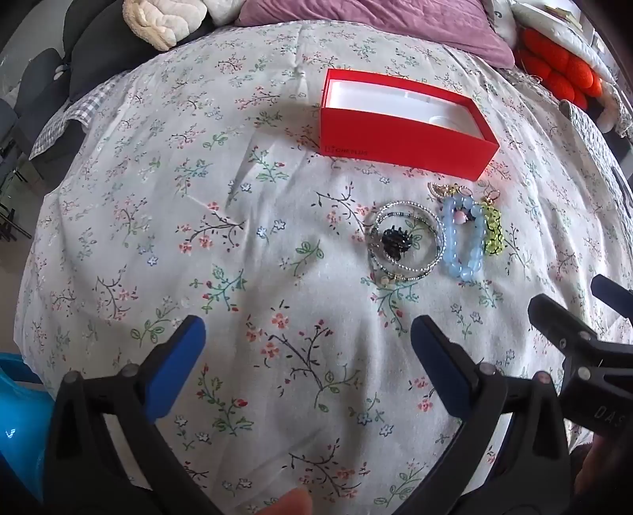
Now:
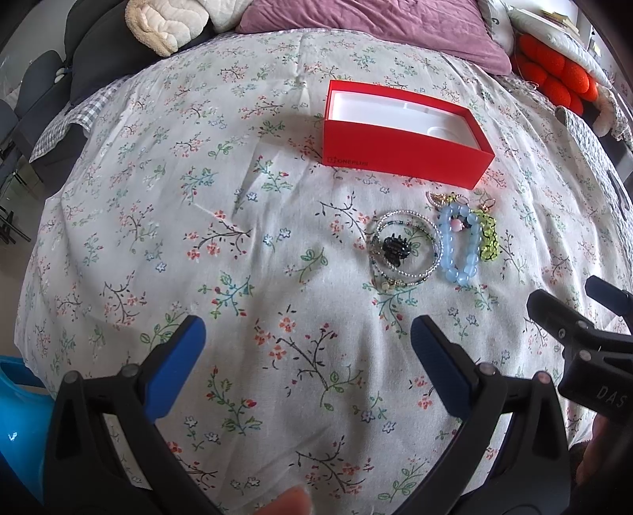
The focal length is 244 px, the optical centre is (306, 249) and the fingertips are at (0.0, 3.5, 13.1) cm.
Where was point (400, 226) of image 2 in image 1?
[401, 218]
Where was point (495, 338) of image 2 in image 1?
[499, 336]
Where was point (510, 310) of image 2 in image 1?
[516, 308]
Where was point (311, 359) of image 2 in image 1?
[305, 357]
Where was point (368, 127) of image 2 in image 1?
[367, 115]
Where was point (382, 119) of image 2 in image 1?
[383, 107]
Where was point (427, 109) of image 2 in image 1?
[428, 98]
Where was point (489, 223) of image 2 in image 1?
[494, 216]
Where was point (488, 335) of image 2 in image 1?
[493, 334]
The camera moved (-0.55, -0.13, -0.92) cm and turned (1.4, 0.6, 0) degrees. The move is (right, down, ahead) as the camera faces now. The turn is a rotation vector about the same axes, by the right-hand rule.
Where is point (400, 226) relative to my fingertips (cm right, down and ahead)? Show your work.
In image 1: (401, 218)
Lens distortion: small
Without the rotation = (401, 218) rotated by (-1.4, -0.6, 0) degrees = (398, 224)
Parallax in x = 398 - 400 = -2 px, too small to triangulate
Depth by eye ≈ 20.4 cm
Right of the camera ≈ 8.4 cm
Down from the camera ≈ -2.0 cm
From the fingertips = (right, down, depth) - fingertips = (8.4, -2.0, 20.4) - (0.0, 3.5, 13.1) = (8.4, -5.5, 7.3) cm
Between the fingers? no
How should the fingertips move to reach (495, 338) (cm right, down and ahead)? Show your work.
In image 1: (499, 336)
Lens distortion: too large to triangulate
Depth by eye ≈ 14.4 cm
Right of the camera ≈ 15.4 cm
Down from the camera ≈ 7.2 cm
From the fingertips = (right, down, depth) - fingertips = (15.4, 7.2, 14.4) - (0.0, 3.5, 13.1) = (15.4, 3.7, 1.3) cm
Between the fingers? no
